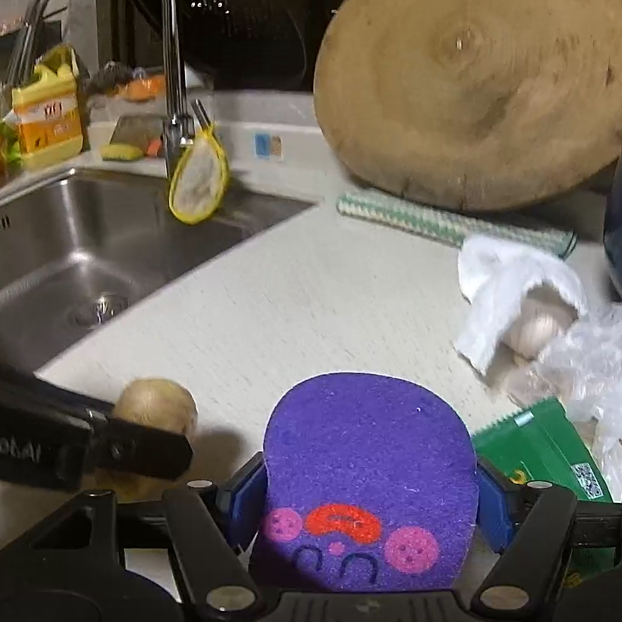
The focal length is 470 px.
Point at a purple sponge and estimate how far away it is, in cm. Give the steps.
Location: (369, 460)
Endpoints: (267, 474), (477, 498)
Apparent size = √((477 - 267)² + (498 - 474)²) = 211 px
Actual size ≈ 5.5 cm
Distance = focal length × actual size / apparent size = 470 × 5.5 / 211 = 12.3 cm
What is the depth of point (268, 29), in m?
0.509
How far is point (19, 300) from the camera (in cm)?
70.4
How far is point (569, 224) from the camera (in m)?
0.454
